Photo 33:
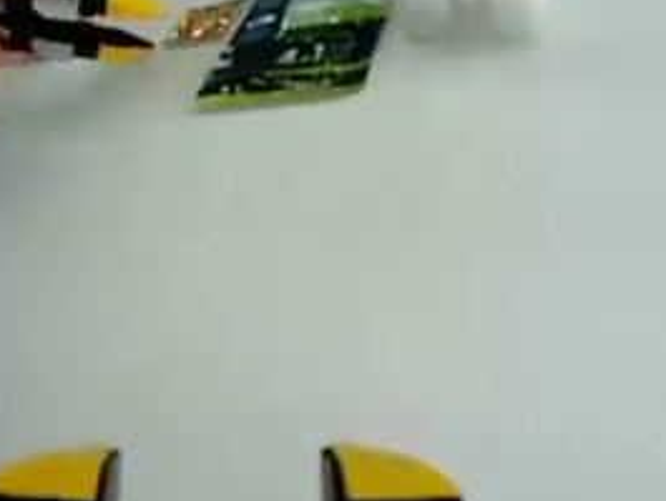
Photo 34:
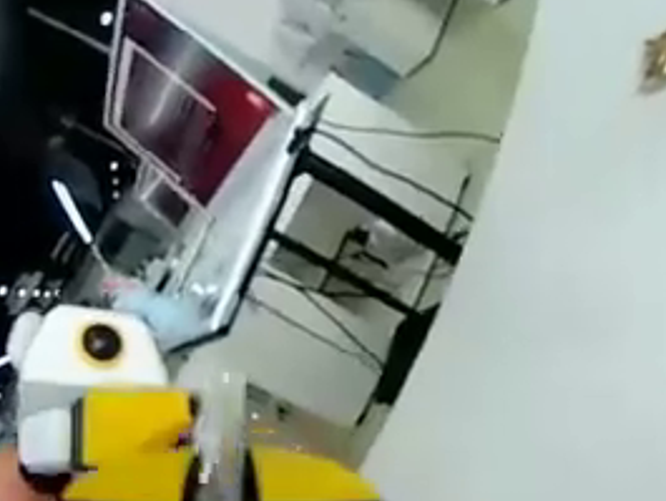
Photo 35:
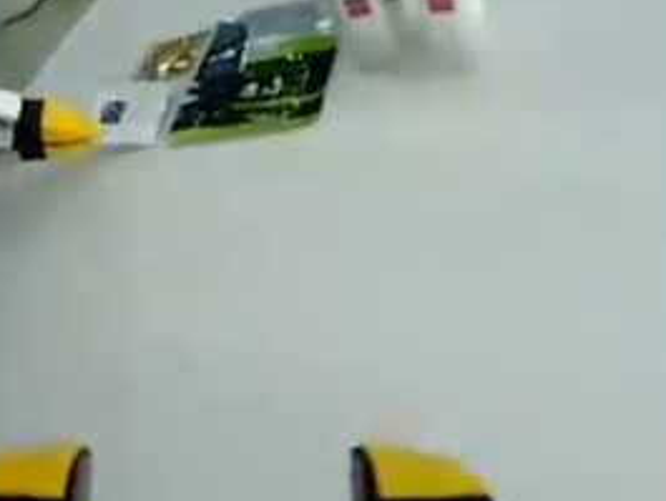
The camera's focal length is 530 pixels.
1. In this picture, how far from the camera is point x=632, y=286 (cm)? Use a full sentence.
The estimated depth of point x=632, y=286 from the camera is 20.8 centimeters.
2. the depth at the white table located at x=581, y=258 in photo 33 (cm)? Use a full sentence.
The range from the camera to the white table located at x=581, y=258 in photo 33 is 18.9 centimeters.
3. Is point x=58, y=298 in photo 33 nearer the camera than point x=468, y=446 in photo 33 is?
No
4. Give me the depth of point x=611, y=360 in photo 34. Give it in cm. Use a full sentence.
The camera sees point x=611, y=360 in photo 34 at a depth of 26.7 centimeters.
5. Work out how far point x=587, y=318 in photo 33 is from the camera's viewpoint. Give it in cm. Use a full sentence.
Point x=587, y=318 in photo 33 sits 17.6 centimeters from the camera.
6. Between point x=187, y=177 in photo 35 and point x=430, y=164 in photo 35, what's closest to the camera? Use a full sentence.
Looking at point x=187, y=177 in photo 35 and point x=430, y=164 in photo 35, what sits nearer the lens is point x=430, y=164 in photo 35.
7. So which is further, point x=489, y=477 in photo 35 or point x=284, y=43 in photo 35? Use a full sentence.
Of point x=489, y=477 in photo 35 and point x=284, y=43 in photo 35, the one farther from the camera is point x=284, y=43 in photo 35.
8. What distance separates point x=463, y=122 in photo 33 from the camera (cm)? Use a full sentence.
From the lens, point x=463, y=122 in photo 33 is about 24.6 centimeters away.
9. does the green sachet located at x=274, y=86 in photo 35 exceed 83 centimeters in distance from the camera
No
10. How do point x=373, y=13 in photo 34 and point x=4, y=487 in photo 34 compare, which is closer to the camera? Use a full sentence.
Between point x=373, y=13 in photo 34 and point x=4, y=487 in photo 34, the one that comes first in depth is point x=4, y=487 in photo 34.
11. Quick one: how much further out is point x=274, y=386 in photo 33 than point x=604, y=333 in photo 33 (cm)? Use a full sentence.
Subtracting the depth of point x=604, y=333 in photo 33 from that of point x=274, y=386 in photo 33 gives 2.7 centimeters.
